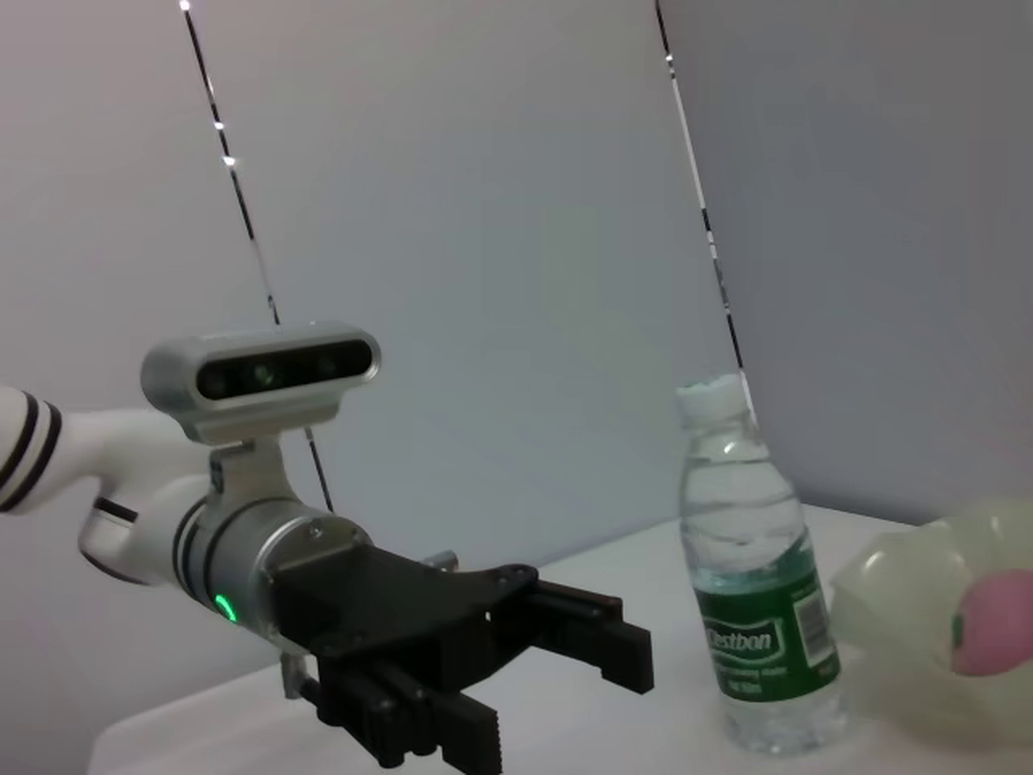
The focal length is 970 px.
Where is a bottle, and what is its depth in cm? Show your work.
Position in the image: (754, 598)
Opposite edges: (692, 581), (814, 550)
Apparent size = sqrt((814 - 692)**2 + (581 - 550)**2) = 126 px
Actual size ~ 5.9 cm
Depth = focal length * actual size / apparent size = 970 * 5.9 / 126 = 45.4 cm
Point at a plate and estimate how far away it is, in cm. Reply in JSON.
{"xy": [920, 607], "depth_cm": 52.0}
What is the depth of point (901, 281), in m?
0.694
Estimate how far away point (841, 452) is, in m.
0.824
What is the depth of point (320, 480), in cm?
83.5
